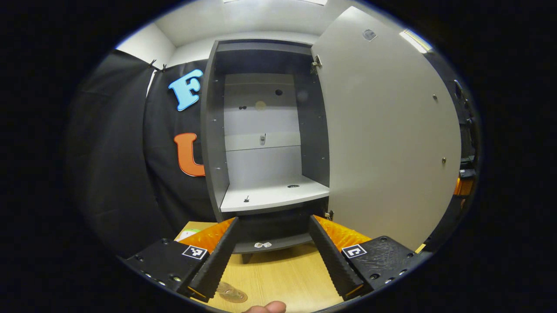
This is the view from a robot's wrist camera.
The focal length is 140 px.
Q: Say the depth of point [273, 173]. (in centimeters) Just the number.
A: 63.2
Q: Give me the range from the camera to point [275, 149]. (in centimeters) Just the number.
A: 61.8
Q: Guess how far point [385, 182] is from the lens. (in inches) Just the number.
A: 8.0
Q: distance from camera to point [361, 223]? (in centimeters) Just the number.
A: 25.6
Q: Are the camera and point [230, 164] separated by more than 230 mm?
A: Yes
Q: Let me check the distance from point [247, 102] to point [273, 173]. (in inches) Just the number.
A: 15.3
